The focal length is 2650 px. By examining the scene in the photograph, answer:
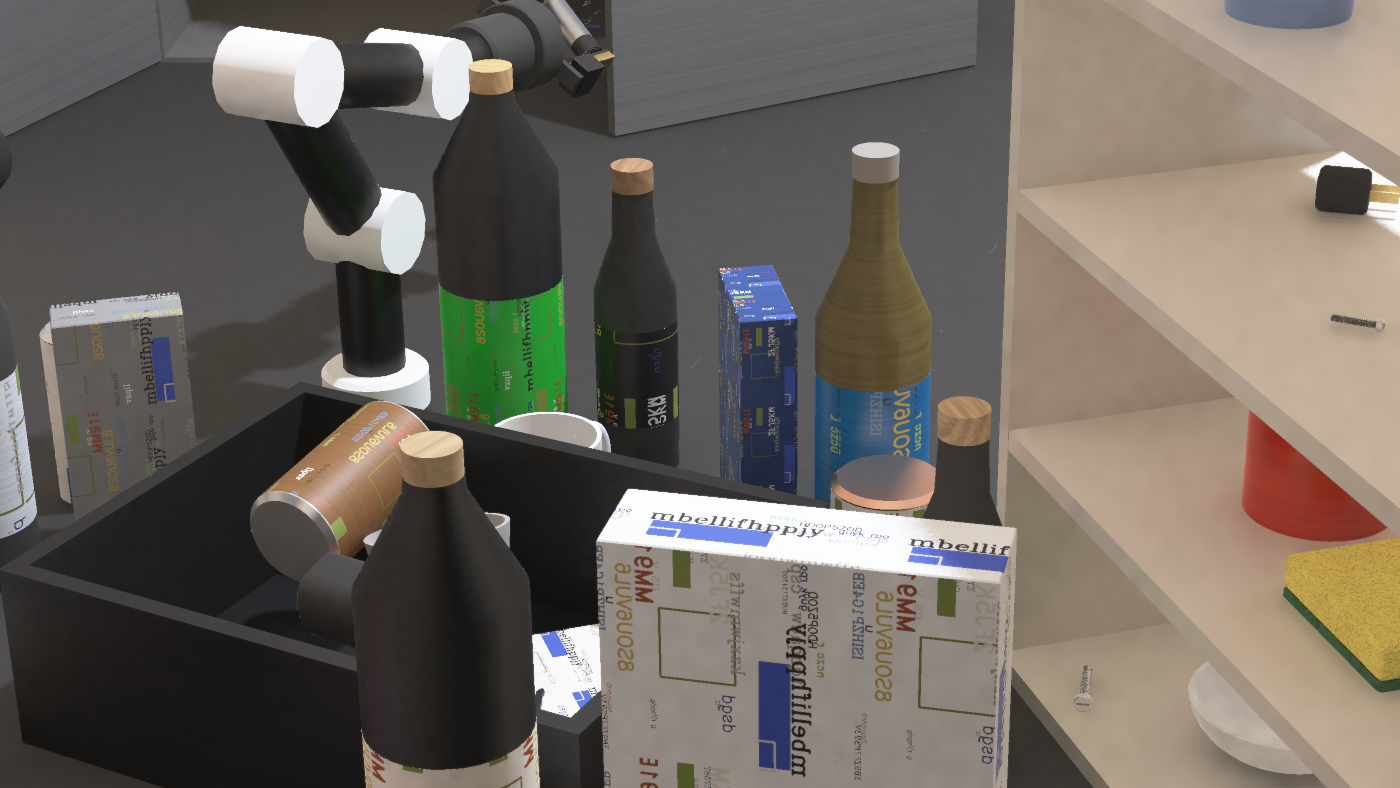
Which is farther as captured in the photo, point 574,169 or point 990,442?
point 574,169

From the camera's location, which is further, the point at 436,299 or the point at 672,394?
the point at 436,299

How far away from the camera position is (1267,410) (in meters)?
1.28

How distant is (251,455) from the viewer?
5.747 ft

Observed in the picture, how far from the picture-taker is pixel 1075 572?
1667 millimetres

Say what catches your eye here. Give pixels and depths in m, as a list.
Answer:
- box (757,379): 1.766 m
- bottle (499,259): 1.828 m

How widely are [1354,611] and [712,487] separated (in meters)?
0.45

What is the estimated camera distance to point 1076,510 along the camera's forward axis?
1525 millimetres

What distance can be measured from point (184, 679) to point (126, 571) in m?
0.15

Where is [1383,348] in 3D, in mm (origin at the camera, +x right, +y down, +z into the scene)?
(343, -23, 1331)

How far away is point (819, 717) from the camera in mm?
1244

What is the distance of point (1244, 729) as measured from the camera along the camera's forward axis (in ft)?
5.18

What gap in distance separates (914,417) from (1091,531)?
0.24m

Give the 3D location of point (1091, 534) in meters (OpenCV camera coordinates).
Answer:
(0.223, 0.080, 1.509)

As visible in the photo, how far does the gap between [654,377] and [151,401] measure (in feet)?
1.17

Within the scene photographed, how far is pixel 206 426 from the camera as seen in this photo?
79.76 inches

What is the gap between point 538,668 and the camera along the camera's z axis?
5.407ft

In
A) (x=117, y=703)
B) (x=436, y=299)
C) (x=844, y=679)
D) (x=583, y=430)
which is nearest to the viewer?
(x=844, y=679)
